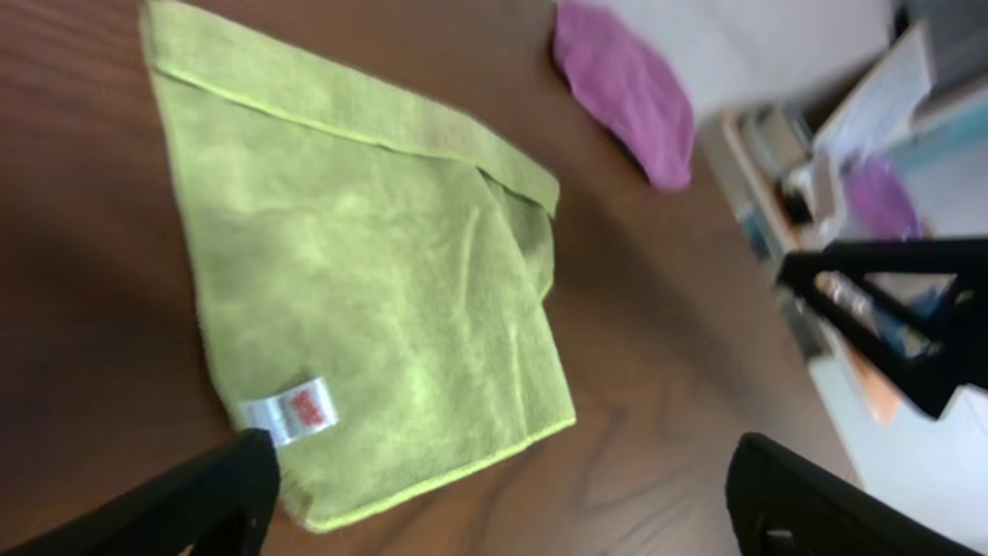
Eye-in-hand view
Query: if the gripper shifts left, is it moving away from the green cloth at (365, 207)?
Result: Nope
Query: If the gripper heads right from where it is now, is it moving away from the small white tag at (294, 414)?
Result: Yep
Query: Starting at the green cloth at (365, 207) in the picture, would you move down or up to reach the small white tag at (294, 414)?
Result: Down
